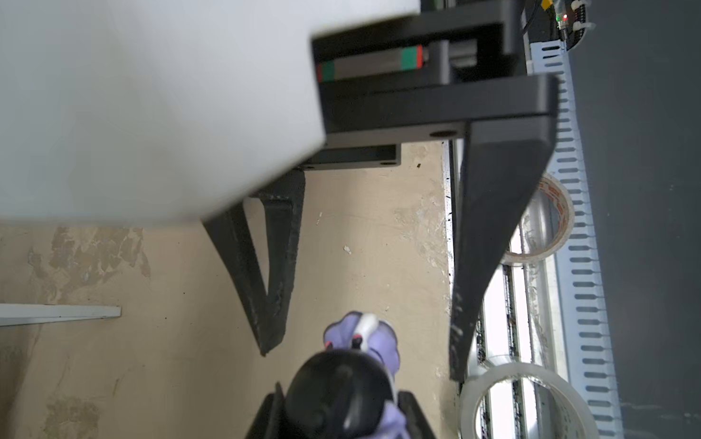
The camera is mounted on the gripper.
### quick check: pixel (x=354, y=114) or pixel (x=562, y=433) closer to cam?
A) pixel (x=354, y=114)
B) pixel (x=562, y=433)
A)

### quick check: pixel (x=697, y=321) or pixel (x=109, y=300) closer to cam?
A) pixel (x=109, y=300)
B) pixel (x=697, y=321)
B)

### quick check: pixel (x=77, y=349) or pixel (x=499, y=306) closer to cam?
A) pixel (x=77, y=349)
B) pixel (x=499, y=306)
B)

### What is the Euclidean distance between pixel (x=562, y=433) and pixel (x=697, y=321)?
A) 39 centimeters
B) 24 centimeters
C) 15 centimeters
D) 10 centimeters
C)

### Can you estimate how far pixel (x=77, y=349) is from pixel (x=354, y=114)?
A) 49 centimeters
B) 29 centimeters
A)

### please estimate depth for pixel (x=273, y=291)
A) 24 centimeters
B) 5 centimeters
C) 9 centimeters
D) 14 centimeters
D)

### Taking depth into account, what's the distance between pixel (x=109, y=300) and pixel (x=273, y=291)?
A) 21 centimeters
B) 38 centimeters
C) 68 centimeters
B)

